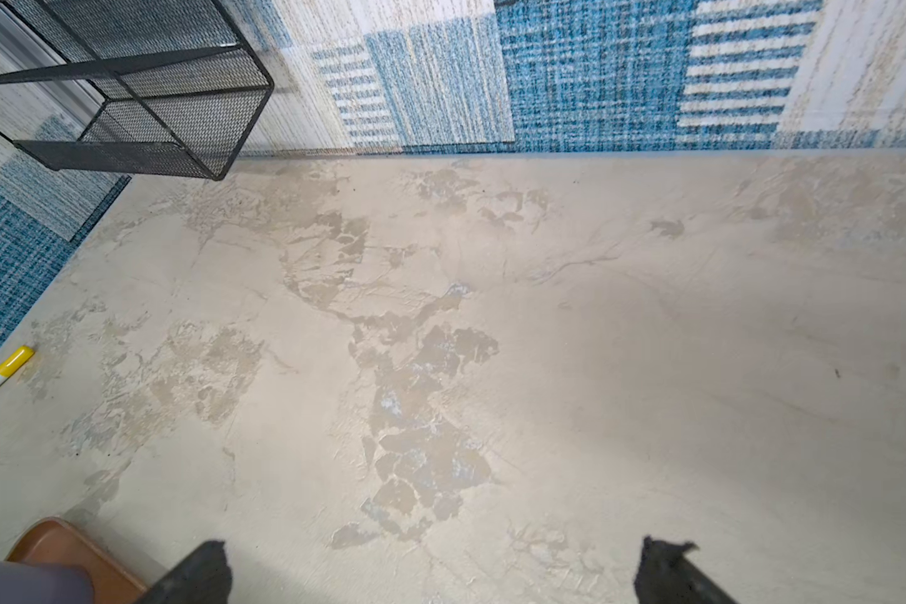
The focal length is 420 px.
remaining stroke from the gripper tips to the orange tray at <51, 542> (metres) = 0.19
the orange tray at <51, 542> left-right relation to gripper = left
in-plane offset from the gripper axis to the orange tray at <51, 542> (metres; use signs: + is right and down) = (-0.32, 0.23)
